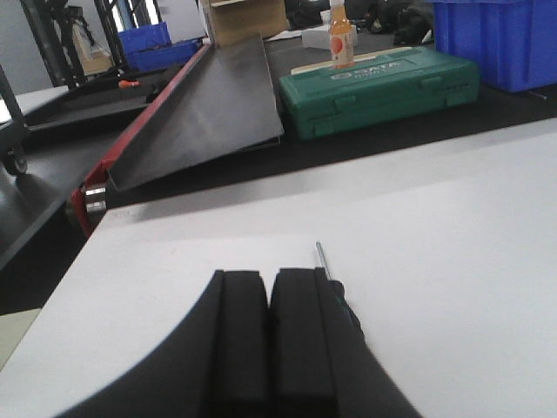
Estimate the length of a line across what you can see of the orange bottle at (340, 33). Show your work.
True span ~ 5.9 cm
Edge pixels: (329, 34), (351, 33)
Span in the image = sqrt((351 - 329)**2 + (34 - 33)**2) = 22 px
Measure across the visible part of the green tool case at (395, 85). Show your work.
True span ~ 33.9 cm
Edge pixels: (288, 109), (477, 67)
Span in the image = sqrt((477 - 288)**2 + (109 - 67)**2) = 194 px
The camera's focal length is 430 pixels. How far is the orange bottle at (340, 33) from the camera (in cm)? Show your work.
Depth = focal length * true span / span in the image = 430 * 5.9 / 22 = 115.3 cm
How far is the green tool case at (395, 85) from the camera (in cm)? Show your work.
Depth = focal length * true span / span in the image = 430 * 33.9 / 194 = 75.1 cm
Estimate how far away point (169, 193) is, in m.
0.785
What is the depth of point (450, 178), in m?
0.634
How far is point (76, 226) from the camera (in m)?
0.811
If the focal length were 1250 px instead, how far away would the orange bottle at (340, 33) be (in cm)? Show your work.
Depth = focal length * true span / span in the image = 1250 * 5.9 / 22 = 335.2 cm
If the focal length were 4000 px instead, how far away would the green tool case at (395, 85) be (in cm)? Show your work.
Depth = focal length * true span / span in the image = 4000 * 33.9 / 194 = 699.0 cm
